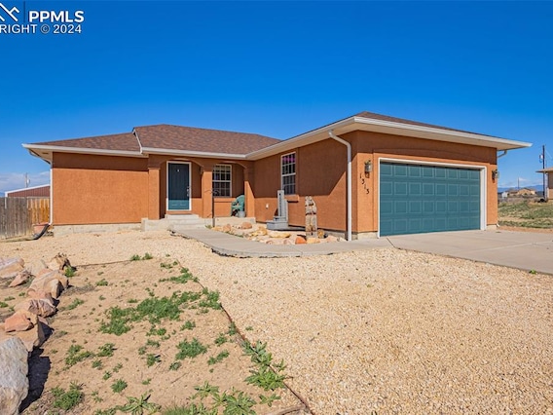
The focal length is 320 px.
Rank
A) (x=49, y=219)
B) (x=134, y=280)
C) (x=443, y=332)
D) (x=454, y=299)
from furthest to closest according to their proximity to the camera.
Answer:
1. (x=49, y=219)
2. (x=134, y=280)
3. (x=454, y=299)
4. (x=443, y=332)

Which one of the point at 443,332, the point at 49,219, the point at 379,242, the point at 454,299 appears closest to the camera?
the point at 443,332

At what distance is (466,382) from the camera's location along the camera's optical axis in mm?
2443

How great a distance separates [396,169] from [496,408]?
8.39m

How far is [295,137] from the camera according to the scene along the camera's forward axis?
10.7 metres

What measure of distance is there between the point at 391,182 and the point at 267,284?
20.4 feet

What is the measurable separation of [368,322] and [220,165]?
1249 cm

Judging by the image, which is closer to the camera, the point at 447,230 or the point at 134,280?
the point at 134,280

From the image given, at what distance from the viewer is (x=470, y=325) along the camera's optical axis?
344 centimetres

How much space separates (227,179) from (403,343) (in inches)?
512

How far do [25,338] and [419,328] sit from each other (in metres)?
3.91

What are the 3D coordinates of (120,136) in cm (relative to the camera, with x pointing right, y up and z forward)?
(-712, 322, 1474)

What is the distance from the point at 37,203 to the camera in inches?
500

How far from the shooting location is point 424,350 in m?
2.94

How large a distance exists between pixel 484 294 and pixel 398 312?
1.49m

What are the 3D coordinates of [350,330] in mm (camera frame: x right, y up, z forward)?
(773, -1278, 3383)

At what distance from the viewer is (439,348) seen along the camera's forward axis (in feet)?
9.75

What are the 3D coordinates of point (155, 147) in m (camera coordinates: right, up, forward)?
(-4.74, 2.34, 12.67)

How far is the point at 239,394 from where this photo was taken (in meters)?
2.43

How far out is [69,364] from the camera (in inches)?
115

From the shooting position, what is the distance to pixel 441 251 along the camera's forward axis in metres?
7.10

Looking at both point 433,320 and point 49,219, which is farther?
point 49,219
